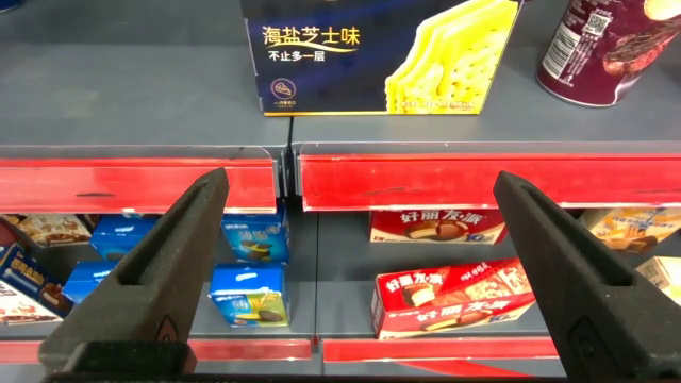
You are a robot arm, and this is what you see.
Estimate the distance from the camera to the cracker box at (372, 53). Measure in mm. 219 millimetres.
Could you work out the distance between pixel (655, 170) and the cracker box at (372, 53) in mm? 213 millimetres.
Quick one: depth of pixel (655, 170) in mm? 239 millimetres.
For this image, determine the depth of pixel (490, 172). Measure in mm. 237 millimetres.
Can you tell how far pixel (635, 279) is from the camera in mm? 76 millimetres.
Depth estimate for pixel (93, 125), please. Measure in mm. 250 millimetres.
